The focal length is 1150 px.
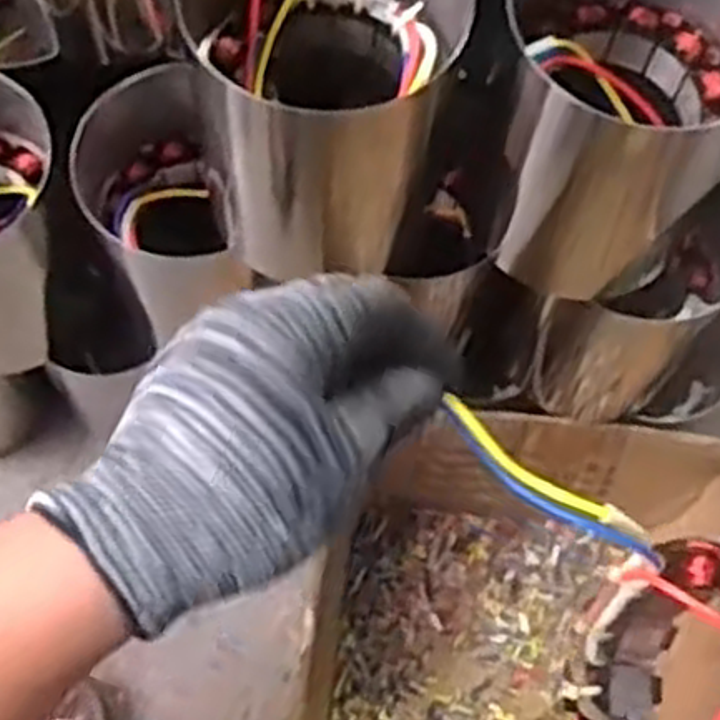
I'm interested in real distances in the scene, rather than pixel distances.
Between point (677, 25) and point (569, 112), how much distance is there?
0.09 metres

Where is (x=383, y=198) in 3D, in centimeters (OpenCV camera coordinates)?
(1.2, -8.1, 57.3)

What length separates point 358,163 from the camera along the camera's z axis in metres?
0.55

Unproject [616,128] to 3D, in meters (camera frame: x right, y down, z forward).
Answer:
(0.114, -0.103, 0.507)

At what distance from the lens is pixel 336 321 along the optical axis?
0.39 metres

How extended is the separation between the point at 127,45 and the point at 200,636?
0.42 metres

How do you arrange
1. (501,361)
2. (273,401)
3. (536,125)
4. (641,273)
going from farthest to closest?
(501,361)
(641,273)
(536,125)
(273,401)

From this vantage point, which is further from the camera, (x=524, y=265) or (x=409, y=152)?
(x=524, y=265)

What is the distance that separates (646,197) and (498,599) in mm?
392

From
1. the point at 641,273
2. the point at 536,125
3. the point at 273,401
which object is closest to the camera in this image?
the point at 273,401

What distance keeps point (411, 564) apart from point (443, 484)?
0.228 ft

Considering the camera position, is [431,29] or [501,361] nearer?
[431,29]

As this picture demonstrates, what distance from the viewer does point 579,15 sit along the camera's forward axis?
0.55 meters

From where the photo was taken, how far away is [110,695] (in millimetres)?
821

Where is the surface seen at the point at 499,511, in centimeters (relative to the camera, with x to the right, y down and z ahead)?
(10.4, 11.1, 85.0)

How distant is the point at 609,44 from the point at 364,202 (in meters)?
0.14

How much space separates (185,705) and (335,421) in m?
0.51

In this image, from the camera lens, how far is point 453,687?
81.6cm

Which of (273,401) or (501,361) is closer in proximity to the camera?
(273,401)

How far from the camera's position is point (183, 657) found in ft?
2.73

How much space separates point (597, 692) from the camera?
444 mm

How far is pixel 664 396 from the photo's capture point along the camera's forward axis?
0.82 metres

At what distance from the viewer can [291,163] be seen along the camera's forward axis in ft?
1.78
